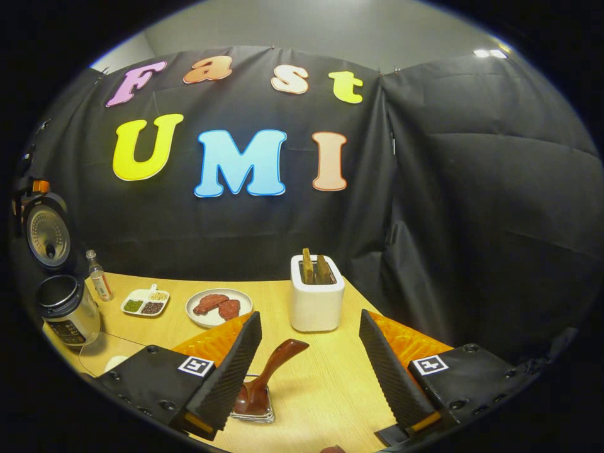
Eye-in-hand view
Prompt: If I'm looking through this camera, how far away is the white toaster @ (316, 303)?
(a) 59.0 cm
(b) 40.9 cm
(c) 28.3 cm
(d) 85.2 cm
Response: (b) 40.9 cm

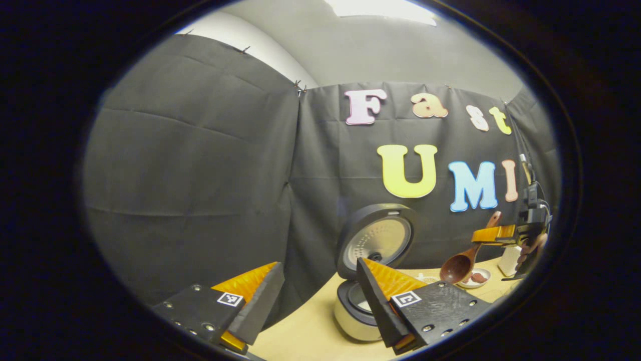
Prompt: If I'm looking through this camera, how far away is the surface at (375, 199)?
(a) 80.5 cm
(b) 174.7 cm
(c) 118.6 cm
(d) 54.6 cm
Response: (a) 80.5 cm

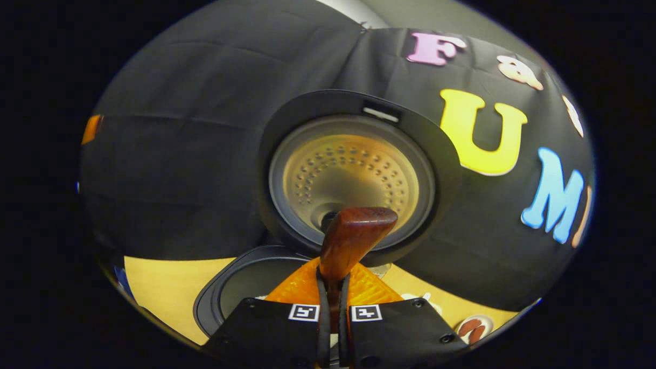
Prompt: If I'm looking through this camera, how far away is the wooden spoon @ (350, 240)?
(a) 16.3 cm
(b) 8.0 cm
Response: (b) 8.0 cm

